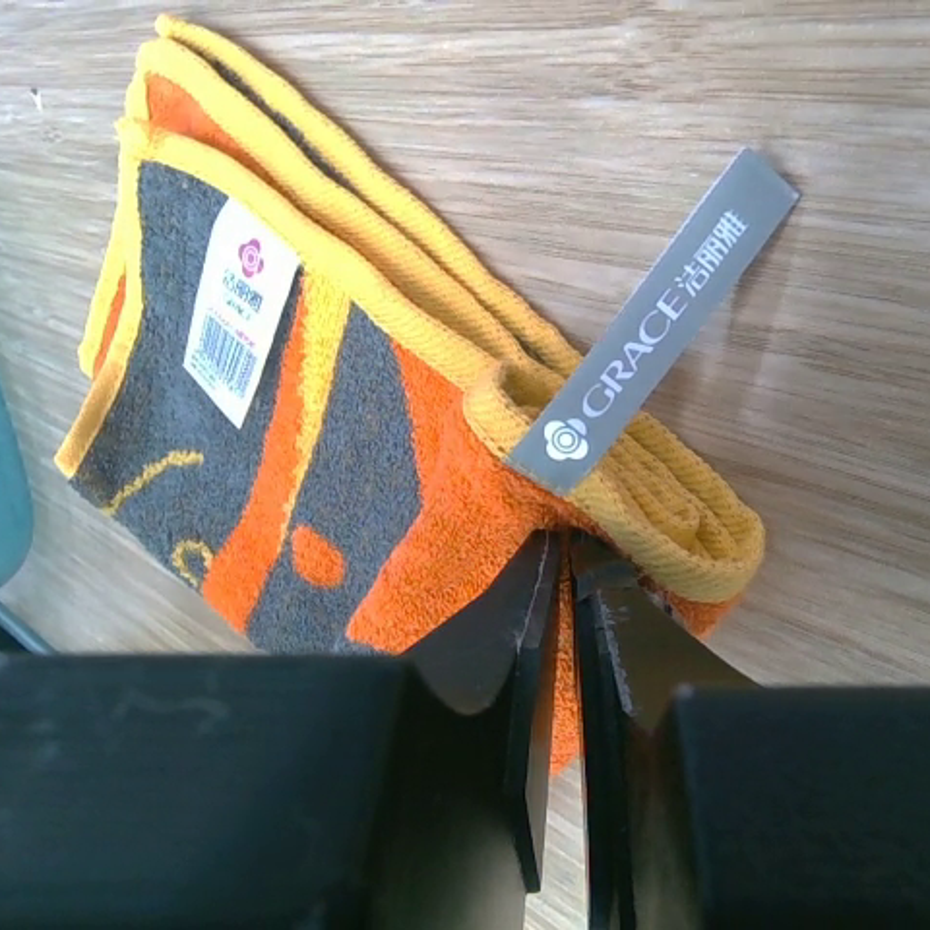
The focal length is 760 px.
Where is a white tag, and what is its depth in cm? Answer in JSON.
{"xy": [250, 262], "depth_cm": 18.0}
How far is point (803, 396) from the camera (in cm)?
12.6
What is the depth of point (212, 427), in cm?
21.0
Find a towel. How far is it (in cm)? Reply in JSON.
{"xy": [336, 522], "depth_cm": 18.9}
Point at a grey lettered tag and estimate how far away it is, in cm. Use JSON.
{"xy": [750, 202], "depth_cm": 11.7}
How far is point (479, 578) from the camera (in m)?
0.15
